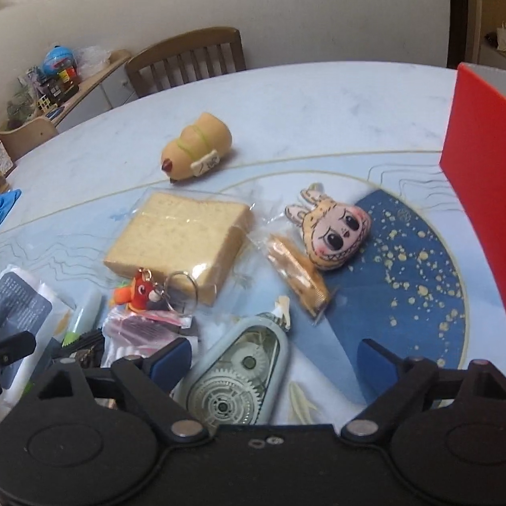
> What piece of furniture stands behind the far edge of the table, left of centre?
It is a wooden chair with a slatted back.
> What does the object near (298,276) measure across? Use a full sentence.
The width across the object near (298,276) works out to 0.020 metres.
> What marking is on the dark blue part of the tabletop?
Gold speckles
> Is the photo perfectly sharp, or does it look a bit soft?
It looks a bit soft, with fine details slightly blurred.
